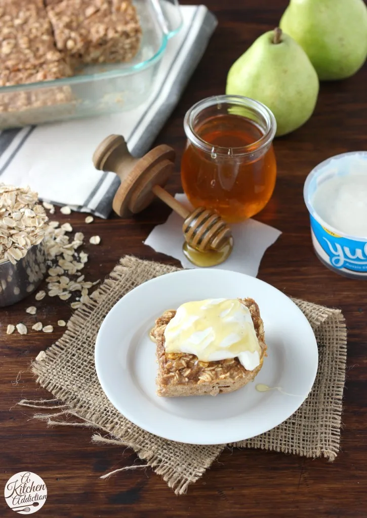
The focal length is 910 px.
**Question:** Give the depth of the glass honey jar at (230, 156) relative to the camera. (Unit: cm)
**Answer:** Roughly 71.8 centimetres from the viewpoint.

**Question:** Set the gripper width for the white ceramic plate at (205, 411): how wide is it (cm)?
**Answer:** About 16.0 centimetres, judging by the image.

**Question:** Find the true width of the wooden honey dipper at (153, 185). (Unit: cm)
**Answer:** That'd be about 6.6 centimetres.

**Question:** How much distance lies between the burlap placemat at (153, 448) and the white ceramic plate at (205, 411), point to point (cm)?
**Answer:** 4.5 centimetres

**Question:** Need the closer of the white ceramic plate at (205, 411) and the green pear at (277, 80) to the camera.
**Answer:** Closer: the white ceramic plate

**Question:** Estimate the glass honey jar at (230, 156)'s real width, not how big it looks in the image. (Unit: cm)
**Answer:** The glass honey jar at (230, 156): about 7.6 centimetres.

